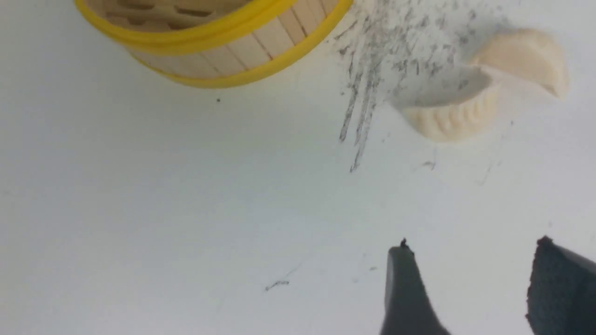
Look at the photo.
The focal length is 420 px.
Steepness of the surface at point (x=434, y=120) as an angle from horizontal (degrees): 62°
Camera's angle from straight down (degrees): 23°
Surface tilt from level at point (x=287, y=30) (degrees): 87°
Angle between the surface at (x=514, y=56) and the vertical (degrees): 17°
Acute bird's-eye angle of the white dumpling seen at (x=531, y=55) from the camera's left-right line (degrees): 30°
